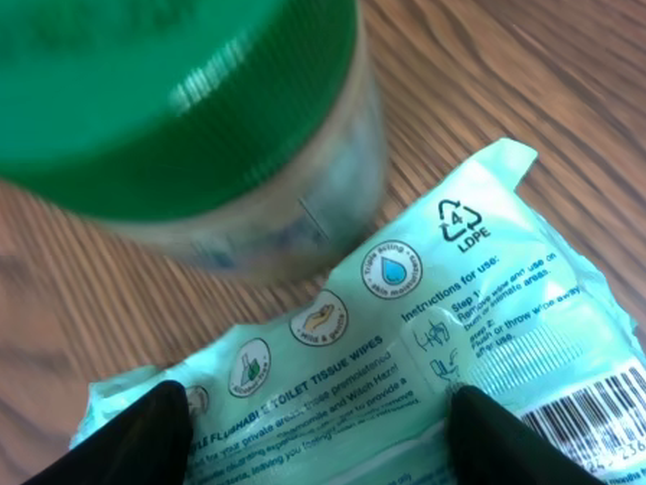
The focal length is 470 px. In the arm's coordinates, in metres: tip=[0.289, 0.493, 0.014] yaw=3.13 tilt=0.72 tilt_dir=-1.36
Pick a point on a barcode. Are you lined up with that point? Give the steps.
Barcode: at (606, 423)
Going straight down, the gripper lands at: (323, 408)
Gap right in the picture ≈ 0.052 m
Gap up in the picture ≈ -0.001 m
Picture right, in the arm's axes = (cos(yaw), sin(yaw)) = (cos(3.13), sin(3.13)) = (-1.000, 0.012)
Picture up, in the arm's axes = (-sin(yaw), cos(yaw)) = (-0.012, -1.000)
Move = gap right × picture right + gap up × picture up = 0.052 × (-1.000, 0.012) + (-0.001) × (-0.012, -1.000) = (-0.052, 0.002) m
New position = tip + move = (0.289, 0.493) + (-0.052, 0.002) = (0.237, 0.495) m
Distance to move = √((-0.052)² + 0.002²) = 0.052 m
Lined up (within 0.02 m)? 0.052 ≥ 0.02, so no
